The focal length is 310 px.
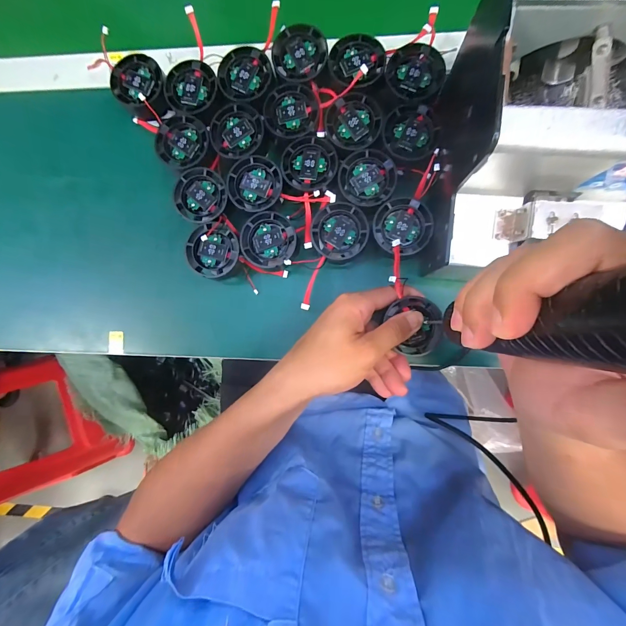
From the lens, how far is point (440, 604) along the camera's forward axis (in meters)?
0.185

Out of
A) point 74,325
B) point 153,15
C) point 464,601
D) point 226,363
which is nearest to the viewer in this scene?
point 464,601

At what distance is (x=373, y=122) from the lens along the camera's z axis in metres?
0.288

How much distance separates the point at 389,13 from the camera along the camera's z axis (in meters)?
1.707

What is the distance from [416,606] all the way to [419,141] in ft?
1.145

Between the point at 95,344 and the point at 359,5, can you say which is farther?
the point at 359,5

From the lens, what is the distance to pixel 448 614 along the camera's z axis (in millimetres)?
179

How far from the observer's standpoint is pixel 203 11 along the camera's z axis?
155.1 centimetres

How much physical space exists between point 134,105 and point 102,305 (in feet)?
0.691

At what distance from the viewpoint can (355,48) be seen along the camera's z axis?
0.289 meters

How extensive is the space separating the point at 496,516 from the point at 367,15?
234.8 cm

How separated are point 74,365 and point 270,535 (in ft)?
2.485

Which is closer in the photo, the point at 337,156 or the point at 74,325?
the point at 337,156

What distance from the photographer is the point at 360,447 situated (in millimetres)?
346

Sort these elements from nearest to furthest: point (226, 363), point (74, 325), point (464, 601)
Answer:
point (464, 601) < point (74, 325) < point (226, 363)

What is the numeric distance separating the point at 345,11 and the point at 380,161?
210.2cm

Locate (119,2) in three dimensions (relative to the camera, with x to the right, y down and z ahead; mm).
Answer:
(-820, -1320, 1322)

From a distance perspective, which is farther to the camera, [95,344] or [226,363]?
[226,363]

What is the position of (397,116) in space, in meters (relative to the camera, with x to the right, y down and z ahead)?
(0.077, -0.180, 0.285)

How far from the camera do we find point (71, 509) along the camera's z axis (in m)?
0.661

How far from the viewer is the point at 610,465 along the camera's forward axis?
0.201m

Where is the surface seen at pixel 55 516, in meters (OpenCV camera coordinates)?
(-0.514, 0.407, 0.628)

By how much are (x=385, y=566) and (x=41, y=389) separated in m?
1.334
